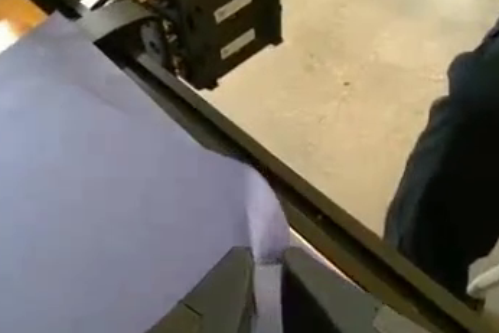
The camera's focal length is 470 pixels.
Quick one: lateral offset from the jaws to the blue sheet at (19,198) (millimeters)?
98 mm left
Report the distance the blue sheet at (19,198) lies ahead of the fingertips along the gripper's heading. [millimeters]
88 mm
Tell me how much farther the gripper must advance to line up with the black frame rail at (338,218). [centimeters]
6.1 cm
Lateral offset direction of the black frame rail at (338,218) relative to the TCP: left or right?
right
